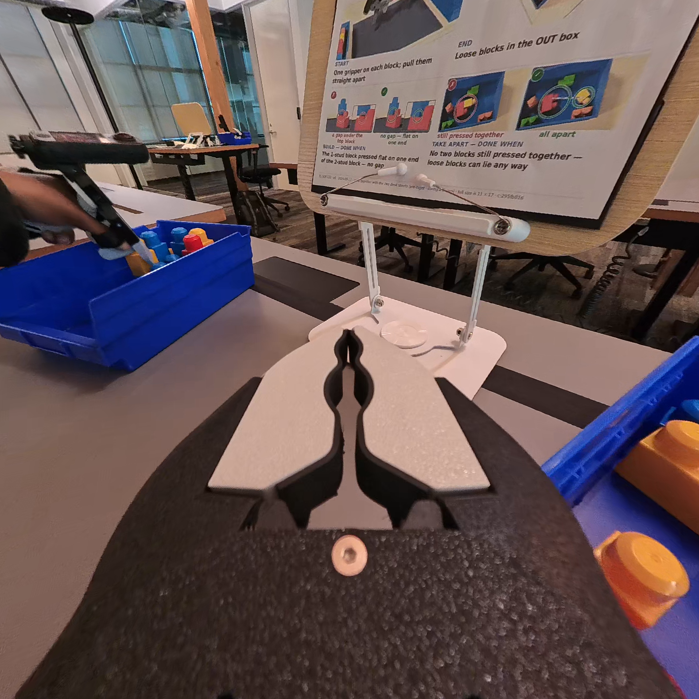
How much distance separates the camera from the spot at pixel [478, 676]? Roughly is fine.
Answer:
Along the camera's viewing axis, the spot at pixel [478, 676] is 4 cm out.
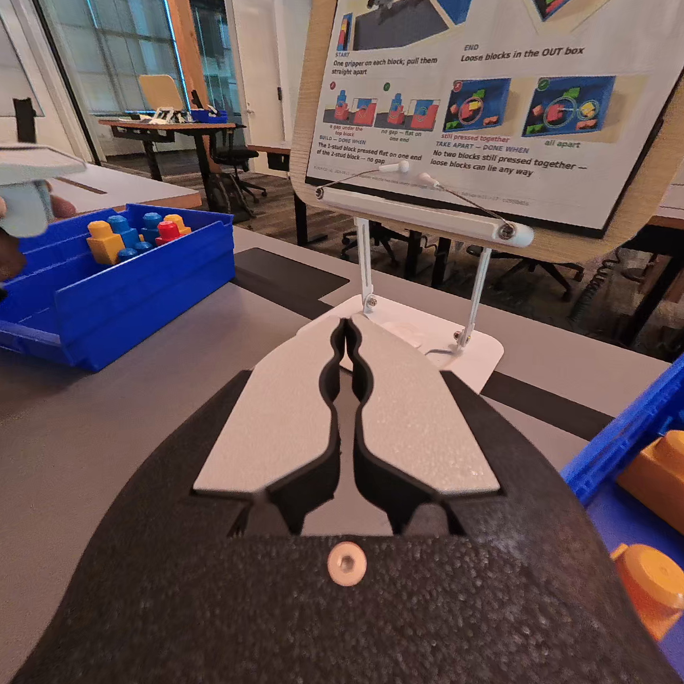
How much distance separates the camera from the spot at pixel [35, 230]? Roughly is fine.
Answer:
Along the camera's viewing axis, the spot at pixel [35, 230] is 25 cm out.
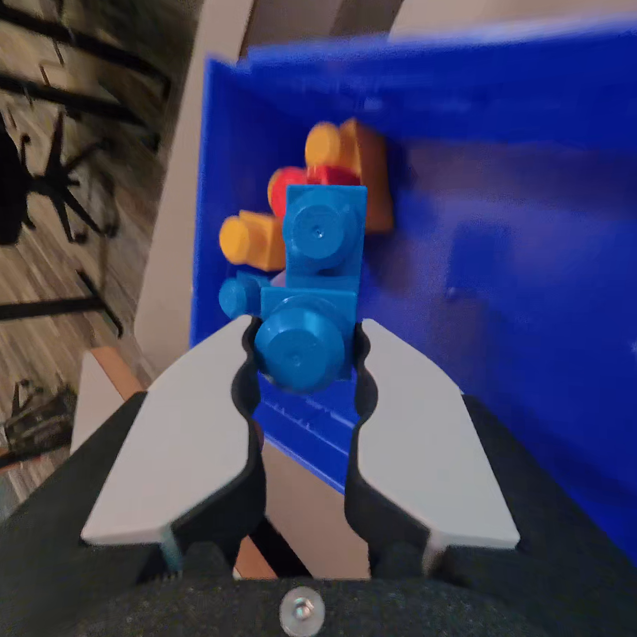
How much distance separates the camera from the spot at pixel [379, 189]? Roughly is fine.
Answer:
Along the camera's viewing axis, the spot at pixel [379, 189] is 27 cm out.
